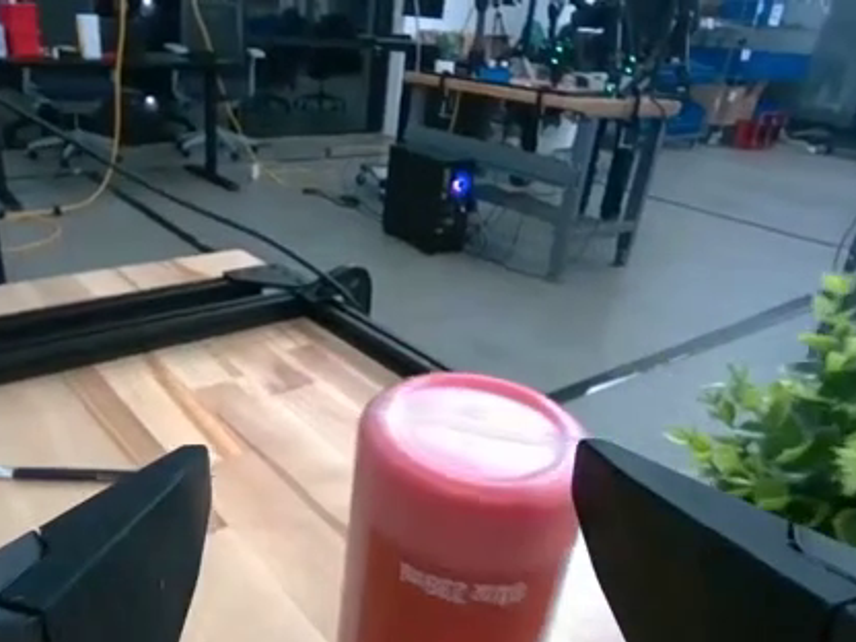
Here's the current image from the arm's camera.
**Question:** Can you tell me how I should move the hand, sideways, vertically and forward or back, to get to the bottle?
A) 1 centimetre right / 2 centimetres down / 1 centimetre forward B) 1 centimetre right / 2 centimetres up / 1 centimetre forward
**Answer:** A

